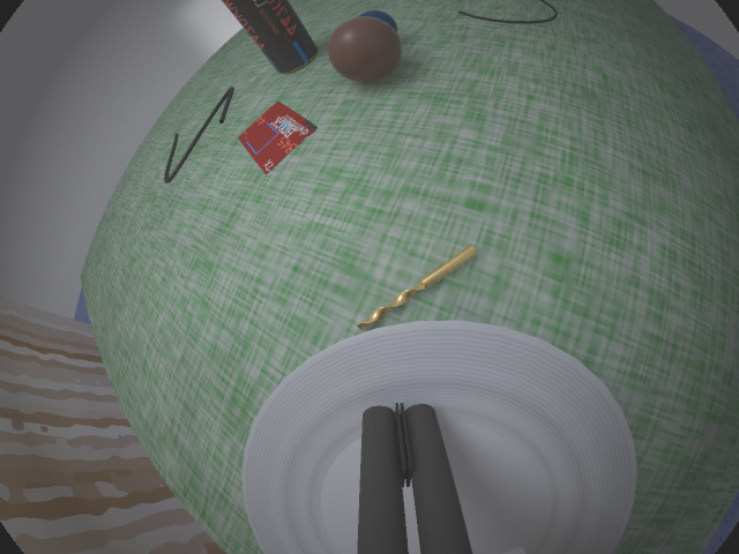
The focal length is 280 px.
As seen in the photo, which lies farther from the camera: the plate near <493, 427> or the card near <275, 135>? the card
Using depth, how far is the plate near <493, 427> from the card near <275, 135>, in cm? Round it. about 25 centimeters
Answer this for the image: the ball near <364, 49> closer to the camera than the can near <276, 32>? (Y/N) Y
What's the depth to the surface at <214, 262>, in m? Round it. about 0.18 meters
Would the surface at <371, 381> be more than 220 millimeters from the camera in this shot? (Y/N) N
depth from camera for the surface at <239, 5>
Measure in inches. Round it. about 6 inches
